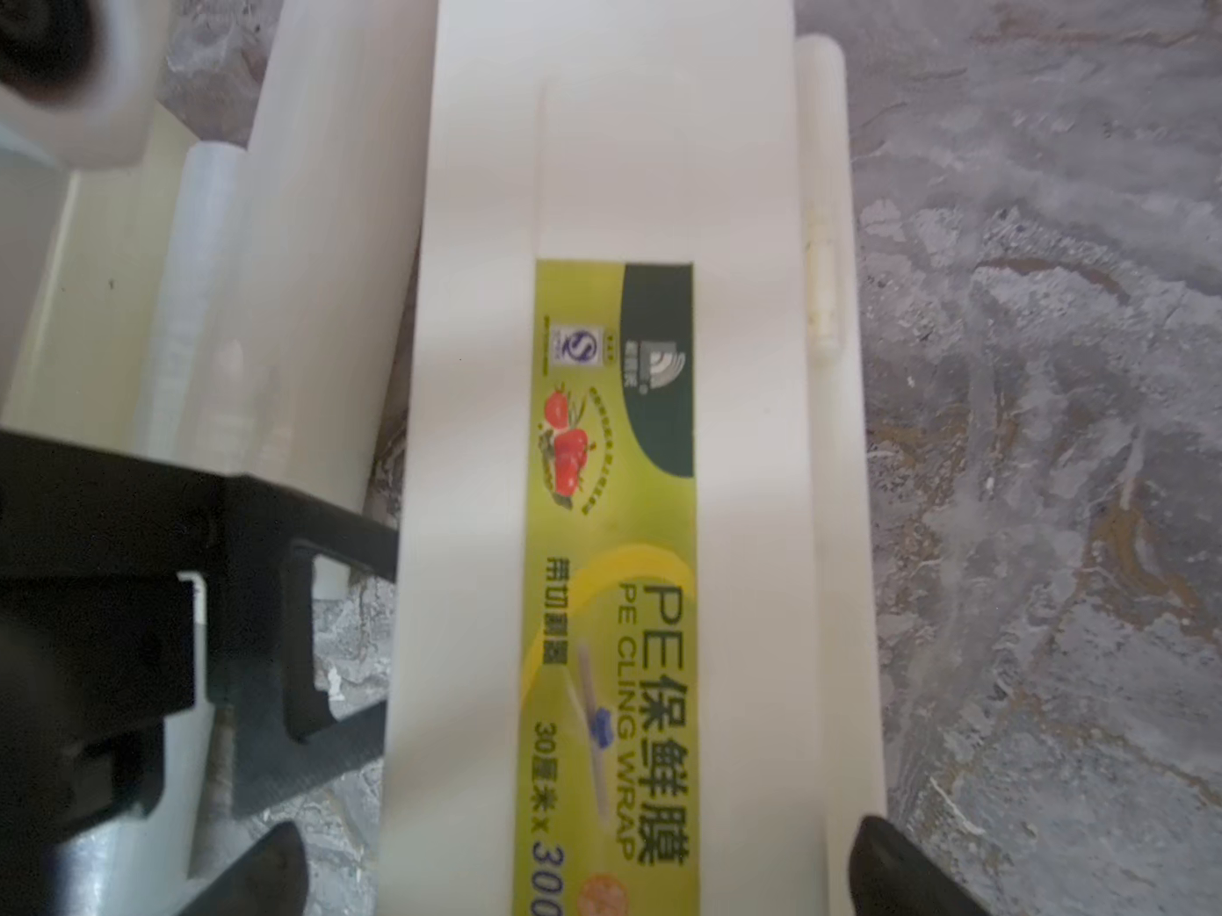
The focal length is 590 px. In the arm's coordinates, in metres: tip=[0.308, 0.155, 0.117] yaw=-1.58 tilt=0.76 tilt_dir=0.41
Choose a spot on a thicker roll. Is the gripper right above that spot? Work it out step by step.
Thicker roll: at (331, 228)
Where the gripper would land: (603, 844)
Error right in the image ≈ -0.120 m
Error up in the image ≈ 0.171 m
Image right, in the arm's axes = (cos(yaw), sin(yaw)) = (cos(-1.58), sin(-1.58)) = (-0.009, -1.000)
Image up, in the arm's axes = (-sin(yaw), cos(yaw)) = (1.000, -0.009)
Move = error right × image right + error up × image up = -0.120 × (-0.009, -1.000) + 0.171 × (1.000, -0.009) = (0.172, 0.118) m
Goal = tip + move = (0.308, 0.155) + (0.172, 0.118) = (0.480, 0.273) m
Length of the move = √(0.172² + 0.118²) = 0.209 m
Lined up (within 0.02 m)? 0.209 ≥ 0.02, so no
